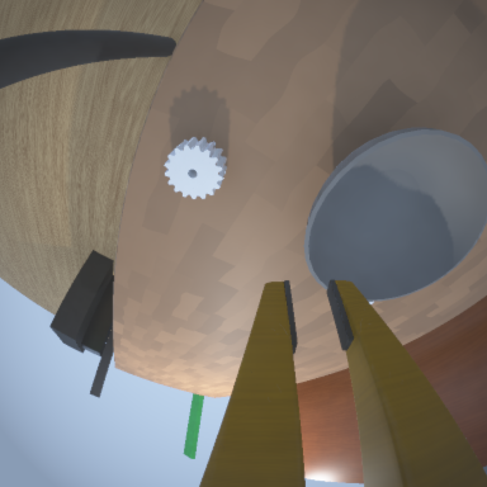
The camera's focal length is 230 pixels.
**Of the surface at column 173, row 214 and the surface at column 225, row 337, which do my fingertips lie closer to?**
surface at column 173, row 214

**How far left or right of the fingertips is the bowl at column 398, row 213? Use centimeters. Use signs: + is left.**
-10.8

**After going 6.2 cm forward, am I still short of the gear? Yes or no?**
yes

